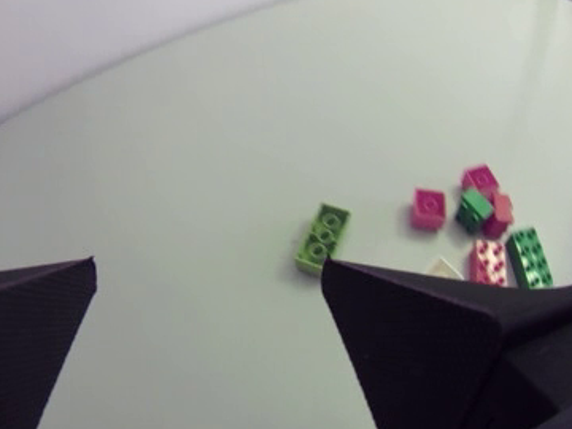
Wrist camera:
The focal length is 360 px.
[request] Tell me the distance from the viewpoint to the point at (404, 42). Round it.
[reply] around 52 centimetres
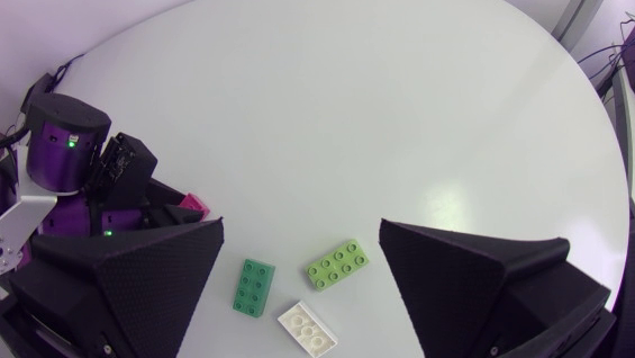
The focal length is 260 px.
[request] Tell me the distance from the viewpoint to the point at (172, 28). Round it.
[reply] around 45 centimetres
